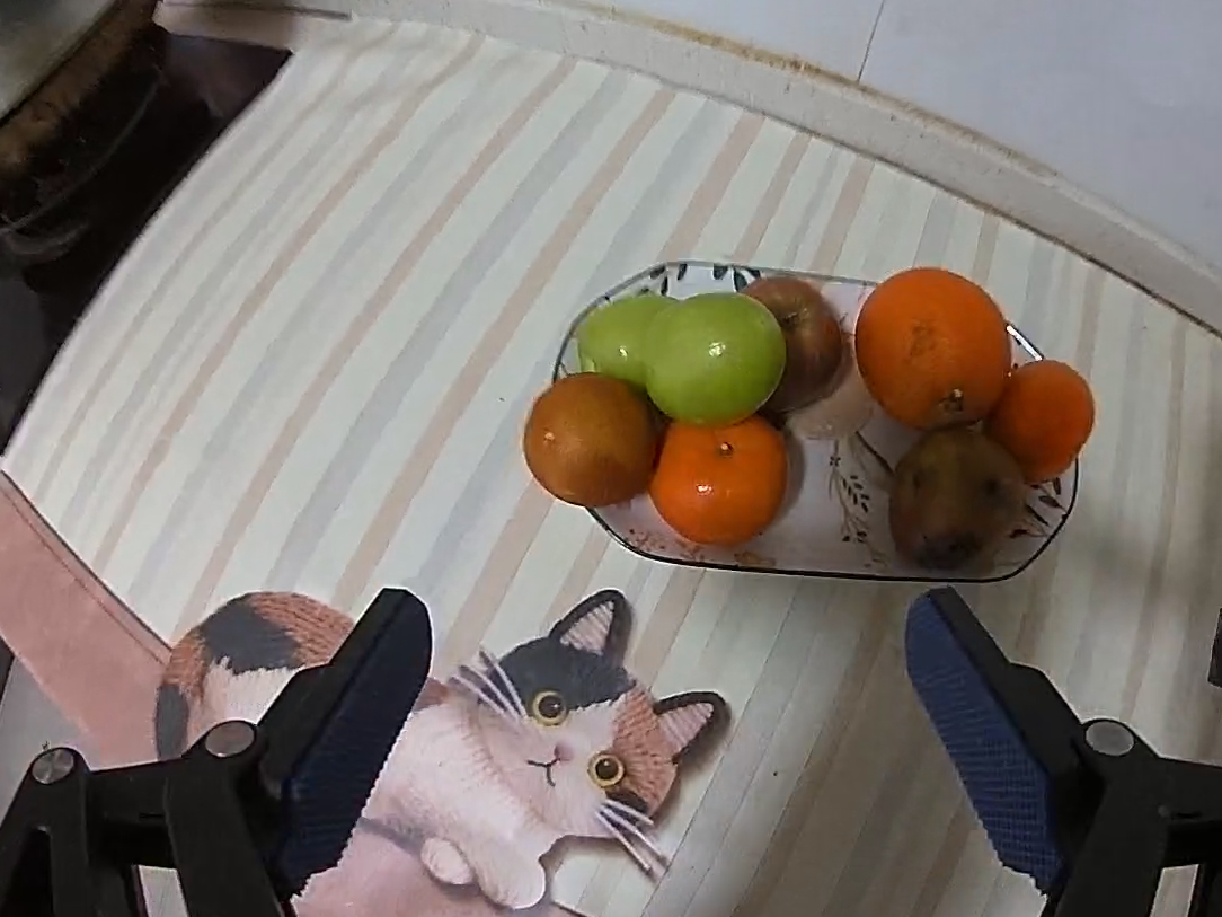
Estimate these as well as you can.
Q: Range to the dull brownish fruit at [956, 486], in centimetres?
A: approximately 27.2cm
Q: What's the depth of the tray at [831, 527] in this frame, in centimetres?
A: approximately 32.4cm
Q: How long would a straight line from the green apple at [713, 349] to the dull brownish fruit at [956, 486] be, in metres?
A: approximately 0.119m
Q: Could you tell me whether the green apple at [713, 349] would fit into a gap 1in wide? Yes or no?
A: no
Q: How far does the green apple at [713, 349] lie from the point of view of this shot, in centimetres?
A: approximately 25.9cm
